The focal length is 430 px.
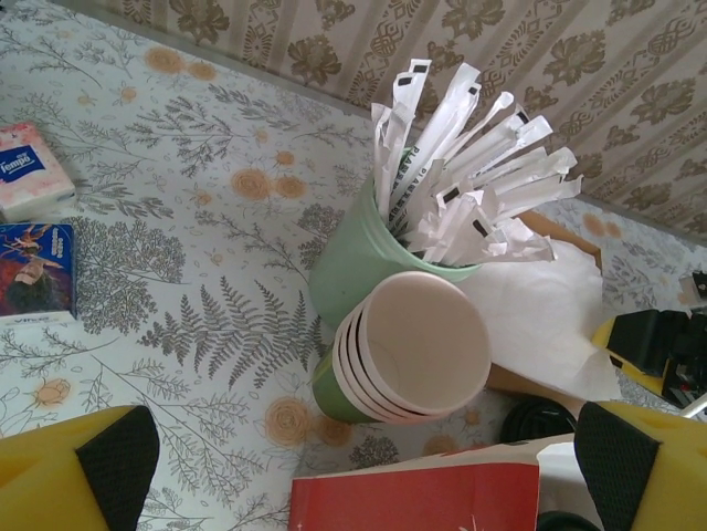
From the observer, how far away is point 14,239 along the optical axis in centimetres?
31.8

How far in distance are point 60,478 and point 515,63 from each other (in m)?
0.578

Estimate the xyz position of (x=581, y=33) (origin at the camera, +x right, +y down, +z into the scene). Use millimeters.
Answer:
(251, -260, 476)

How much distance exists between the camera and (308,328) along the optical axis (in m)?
0.403

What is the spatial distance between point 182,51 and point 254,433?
0.429 meters

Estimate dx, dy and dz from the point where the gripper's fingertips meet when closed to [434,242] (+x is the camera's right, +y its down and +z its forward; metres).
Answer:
(0.043, -0.048, 0.156)

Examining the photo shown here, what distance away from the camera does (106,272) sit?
0.358 m

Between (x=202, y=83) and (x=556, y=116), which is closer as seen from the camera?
(x=202, y=83)

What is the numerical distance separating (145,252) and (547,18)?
18.89 inches

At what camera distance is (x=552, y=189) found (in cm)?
28.3

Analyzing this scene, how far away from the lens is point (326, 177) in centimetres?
49.1

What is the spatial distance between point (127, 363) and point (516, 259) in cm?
29.6

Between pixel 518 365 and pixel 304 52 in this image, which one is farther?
pixel 304 52

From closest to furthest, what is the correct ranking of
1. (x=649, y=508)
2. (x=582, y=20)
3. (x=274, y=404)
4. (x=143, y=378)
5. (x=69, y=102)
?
(x=649, y=508) → (x=143, y=378) → (x=274, y=404) → (x=69, y=102) → (x=582, y=20)

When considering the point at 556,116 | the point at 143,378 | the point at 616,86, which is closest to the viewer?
the point at 143,378

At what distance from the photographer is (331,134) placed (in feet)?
1.718

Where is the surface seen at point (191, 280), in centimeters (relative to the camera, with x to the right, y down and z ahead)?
(-14.7, 1.3, 38.2)

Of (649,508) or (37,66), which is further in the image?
(37,66)

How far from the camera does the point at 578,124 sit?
582mm

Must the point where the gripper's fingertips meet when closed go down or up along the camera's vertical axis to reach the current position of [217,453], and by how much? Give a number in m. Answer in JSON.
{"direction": "down", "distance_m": 0.110}

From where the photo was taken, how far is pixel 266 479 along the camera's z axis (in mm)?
335

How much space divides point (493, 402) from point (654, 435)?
39.4 centimetres

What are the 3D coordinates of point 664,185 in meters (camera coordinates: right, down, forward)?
(0.479, -0.126, 0.665)

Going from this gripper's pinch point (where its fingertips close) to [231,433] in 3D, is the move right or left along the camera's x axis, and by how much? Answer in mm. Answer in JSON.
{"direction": "left", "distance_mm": 102}

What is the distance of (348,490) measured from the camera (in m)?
0.238

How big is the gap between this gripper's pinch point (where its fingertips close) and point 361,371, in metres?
0.162

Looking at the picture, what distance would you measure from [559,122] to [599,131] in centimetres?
6.0
